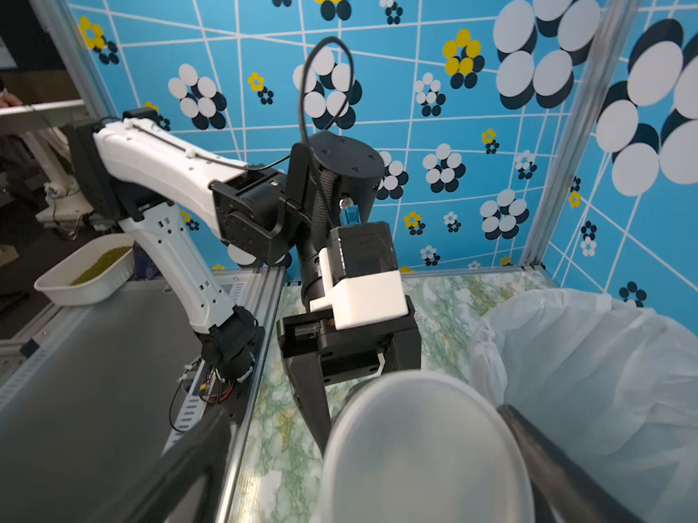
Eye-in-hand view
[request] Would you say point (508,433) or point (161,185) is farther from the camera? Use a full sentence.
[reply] Between point (508,433) and point (161,185), the object deeper in the scene is point (161,185).
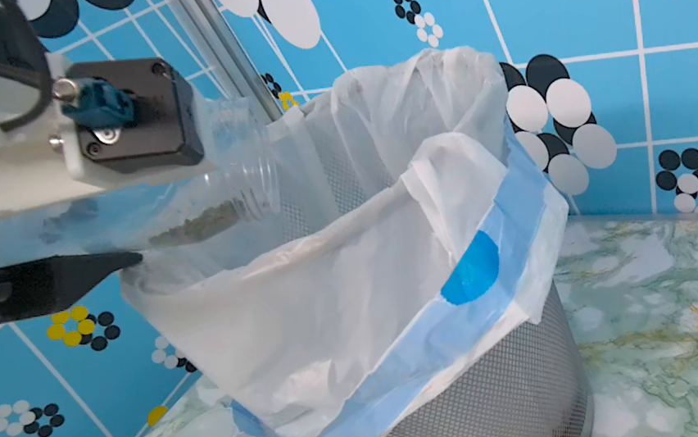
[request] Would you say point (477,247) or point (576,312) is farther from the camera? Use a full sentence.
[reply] Between point (477,247) and point (576,312), the object deeper in the scene is point (576,312).
